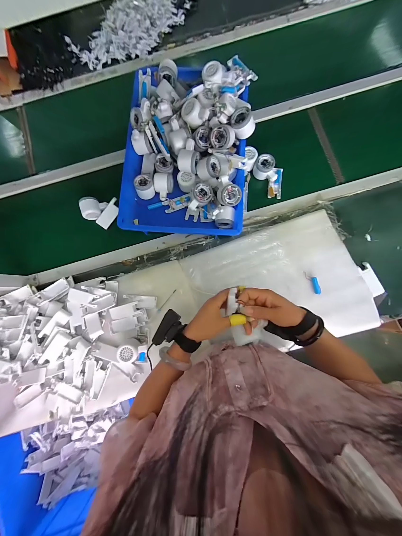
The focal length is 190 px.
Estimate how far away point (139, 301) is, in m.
0.56
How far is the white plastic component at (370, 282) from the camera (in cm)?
56.1
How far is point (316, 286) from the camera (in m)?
0.55
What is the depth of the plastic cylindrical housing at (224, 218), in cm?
56.3
